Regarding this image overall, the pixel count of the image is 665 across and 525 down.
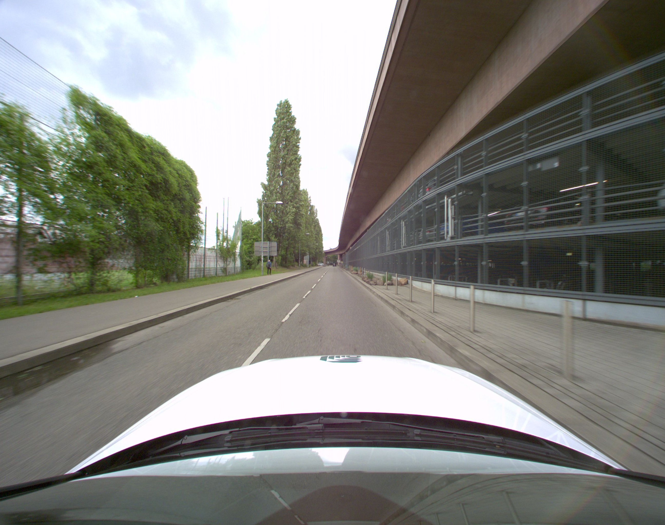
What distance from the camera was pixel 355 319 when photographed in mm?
6888

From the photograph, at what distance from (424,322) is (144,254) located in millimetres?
14734

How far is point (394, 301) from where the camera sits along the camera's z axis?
891 cm

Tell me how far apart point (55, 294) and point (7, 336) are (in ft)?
19.1

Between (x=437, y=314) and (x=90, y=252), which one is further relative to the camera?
(x=90, y=252)

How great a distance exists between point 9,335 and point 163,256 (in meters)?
10.6

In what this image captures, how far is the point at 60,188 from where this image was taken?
8788 mm

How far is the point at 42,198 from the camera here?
807cm

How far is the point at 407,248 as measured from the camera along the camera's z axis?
1624cm

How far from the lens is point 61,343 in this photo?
455 cm

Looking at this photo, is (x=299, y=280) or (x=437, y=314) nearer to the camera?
(x=437, y=314)

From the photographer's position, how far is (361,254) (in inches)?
1779

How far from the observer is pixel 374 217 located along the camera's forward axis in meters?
37.1

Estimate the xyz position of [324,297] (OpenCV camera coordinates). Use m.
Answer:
(-0.58, 1.63, 11.22)

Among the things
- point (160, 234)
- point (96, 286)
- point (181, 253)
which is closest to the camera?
point (96, 286)

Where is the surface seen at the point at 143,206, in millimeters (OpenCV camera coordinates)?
(-9733, -2690, 12477)

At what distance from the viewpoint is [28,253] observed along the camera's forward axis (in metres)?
8.16

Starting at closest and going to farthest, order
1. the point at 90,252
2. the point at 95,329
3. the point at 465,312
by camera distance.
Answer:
the point at 95,329
the point at 465,312
the point at 90,252

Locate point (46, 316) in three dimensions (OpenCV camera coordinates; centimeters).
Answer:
(-737, 140, 630)

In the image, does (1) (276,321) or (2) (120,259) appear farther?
(2) (120,259)

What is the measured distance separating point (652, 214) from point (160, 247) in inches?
766

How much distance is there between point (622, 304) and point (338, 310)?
7.42 meters

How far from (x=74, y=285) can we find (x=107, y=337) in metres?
7.08
